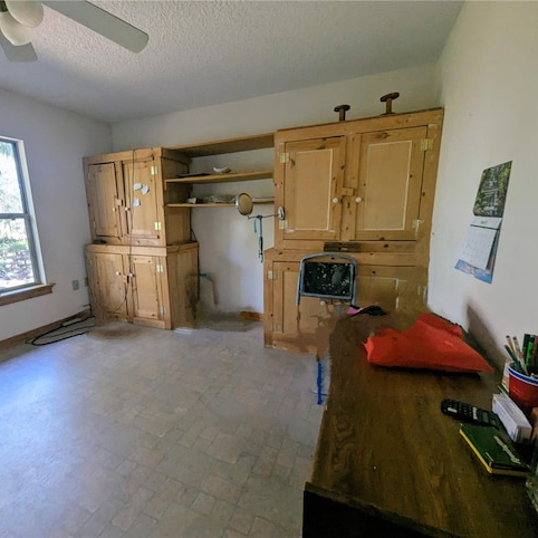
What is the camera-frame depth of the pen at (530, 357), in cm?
73.6
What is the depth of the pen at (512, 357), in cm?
77.5
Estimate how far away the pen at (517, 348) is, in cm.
77.7
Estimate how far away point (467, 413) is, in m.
0.71
